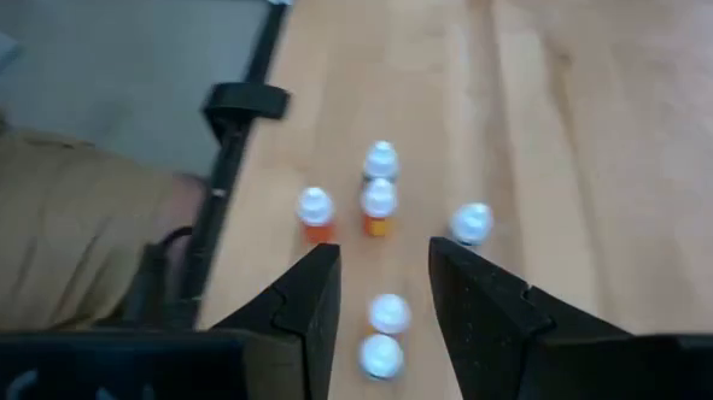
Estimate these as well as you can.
forward reach from the fingertips to the white ribbed cap at <379, 351> (millimetres)	37
the small orange bottle at <315, 203> side relative to gripper (left/right)	left
fingers to the small orange bottle at <315, 203> forward along the gripper's axis (millimetres)	91
wrist-cam vertical offset from the gripper's centerline to the white ribbed cap at <379, 351> (millimetres; count down as positive)	+72
